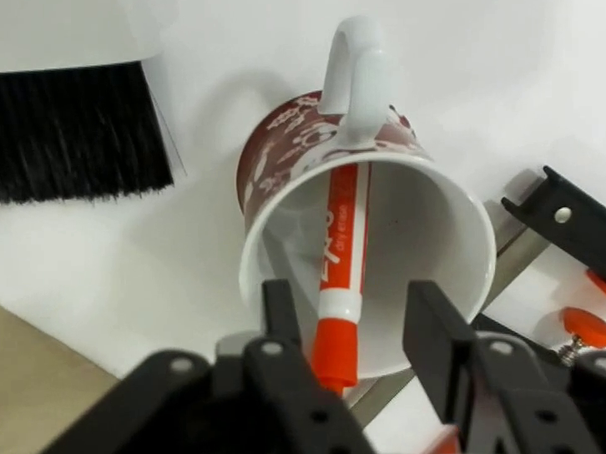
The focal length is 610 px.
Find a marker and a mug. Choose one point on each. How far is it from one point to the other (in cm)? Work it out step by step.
Marker: at (348, 189), depth: about 22.2 cm
Mug: at (336, 127), depth: about 21.6 cm
Offset across the image: about 2.2 cm
Depth offset = 22.2 - 21.6 = 0.6 cm
Total distance = sqrt(offset across the image^2 + depth offset^2) = sqrt(2.2^2 + 0.6^2) = 2.3 cm
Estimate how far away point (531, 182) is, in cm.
30.5
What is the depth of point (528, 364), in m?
0.12
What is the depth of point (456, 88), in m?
0.28
